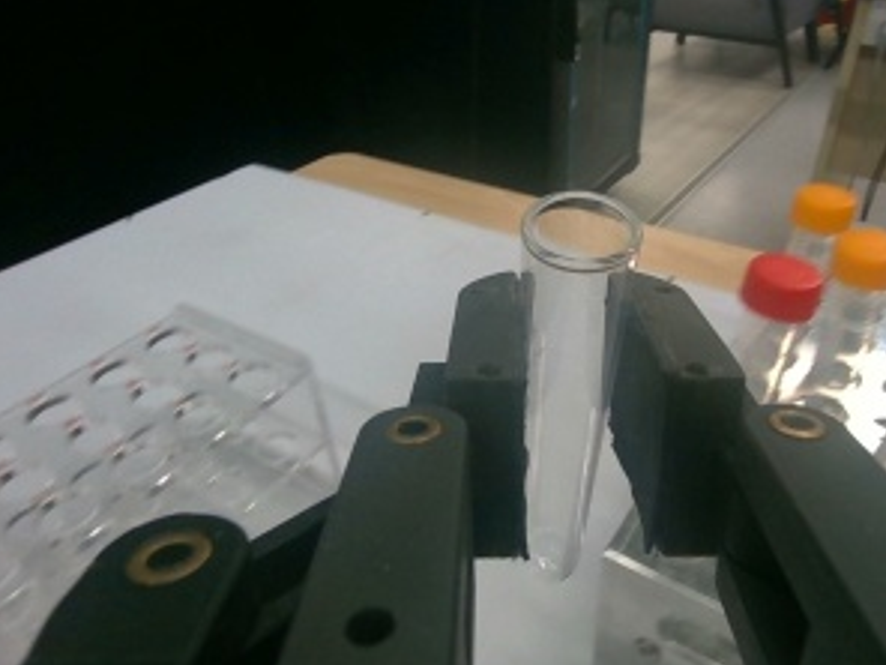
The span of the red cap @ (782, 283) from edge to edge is 19 mm.
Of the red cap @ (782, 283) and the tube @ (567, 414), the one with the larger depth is the red cap.
